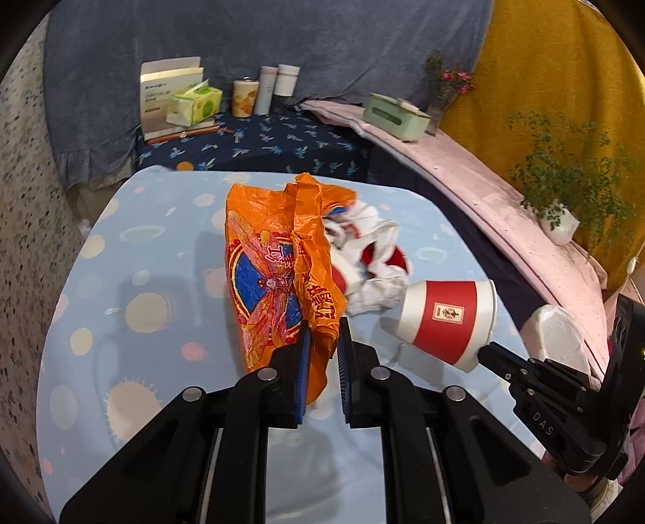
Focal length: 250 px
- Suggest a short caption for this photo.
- Robot gripper tackling a messy table
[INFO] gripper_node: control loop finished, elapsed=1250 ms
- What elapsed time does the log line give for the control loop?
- The log gives an elapsed time of 1250 ms.
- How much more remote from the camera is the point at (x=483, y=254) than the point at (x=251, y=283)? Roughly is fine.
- The point at (x=483, y=254) is farther by 49 cm.
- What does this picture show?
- A black gripper reaches towards an orange package on a pale blue spotted table, with a tipped paper cup and crumpled white material nearby, and cups, a tissue pack and plants behind.
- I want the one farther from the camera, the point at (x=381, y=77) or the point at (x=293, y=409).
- That's the point at (x=381, y=77).
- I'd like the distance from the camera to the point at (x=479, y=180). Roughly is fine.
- It's about 72 cm away.
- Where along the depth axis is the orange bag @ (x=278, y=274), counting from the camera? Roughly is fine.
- Somewhere near 15 cm.
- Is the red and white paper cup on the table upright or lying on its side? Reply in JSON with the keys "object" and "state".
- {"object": "red and white paper cup", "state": "lying on its side"}
